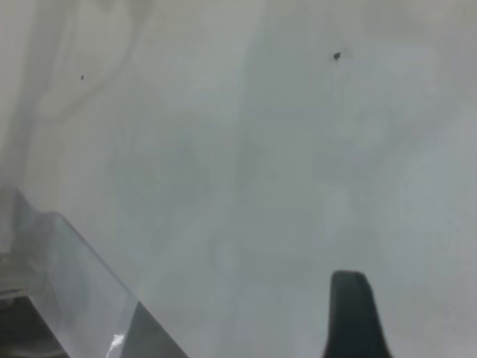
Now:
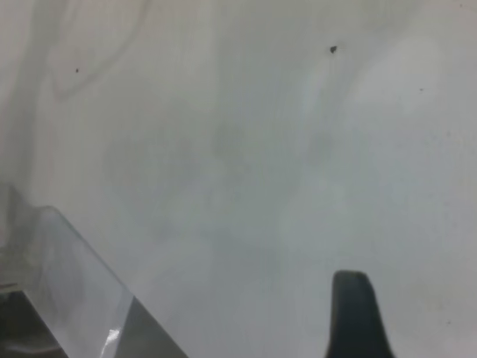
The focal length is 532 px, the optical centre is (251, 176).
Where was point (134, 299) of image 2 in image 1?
[139, 304]
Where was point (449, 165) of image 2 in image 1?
[452, 171]
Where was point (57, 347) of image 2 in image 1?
[61, 351]
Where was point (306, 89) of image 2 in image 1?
[309, 95]
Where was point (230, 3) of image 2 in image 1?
[233, 10]
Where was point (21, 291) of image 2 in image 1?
[26, 297]
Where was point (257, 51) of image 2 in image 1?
[260, 57]
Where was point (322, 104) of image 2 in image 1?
[325, 110]
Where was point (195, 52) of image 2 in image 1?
[199, 58]
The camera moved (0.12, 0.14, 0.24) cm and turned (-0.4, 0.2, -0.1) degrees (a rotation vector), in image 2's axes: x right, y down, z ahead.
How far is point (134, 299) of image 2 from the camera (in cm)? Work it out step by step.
Match in image 1: (139, 304)
Lens distortion: small
Corrected for the turn = (139, 304) rotated by (0.4, -0.2, 0.1) degrees = (137, 300)
Parallax in x = 137 - 134 = 3 px, too small to triangulate
Estimated depth: about 43.3 cm
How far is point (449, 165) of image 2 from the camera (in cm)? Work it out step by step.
Match in image 1: (452, 171)
Lens distortion: small
Corrected for the turn = (452, 171) rotated by (0.4, -0.2, 0.1) degrees = (450, 168)
Parallax in y = 168 - 165 = 3 px, too small to triangulate
Estimated depth: about 25.6 cm
